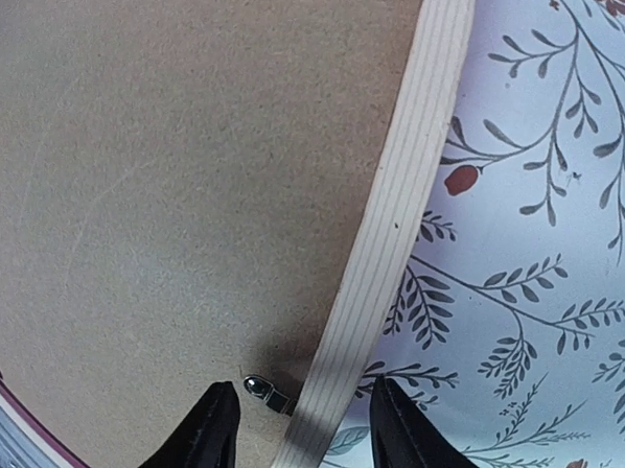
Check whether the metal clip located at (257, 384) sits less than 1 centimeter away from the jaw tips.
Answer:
No
